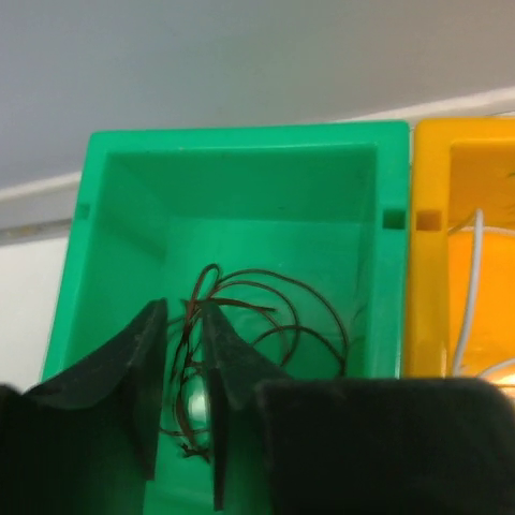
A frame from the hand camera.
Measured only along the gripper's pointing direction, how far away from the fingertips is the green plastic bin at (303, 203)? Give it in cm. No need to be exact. 5 centimeters more.
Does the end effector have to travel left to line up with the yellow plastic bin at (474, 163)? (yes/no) No.
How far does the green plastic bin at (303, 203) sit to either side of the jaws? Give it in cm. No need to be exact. From here, 5 centimeters to the right.
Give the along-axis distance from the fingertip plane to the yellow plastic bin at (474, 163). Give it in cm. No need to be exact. 3 centimeters ahead.
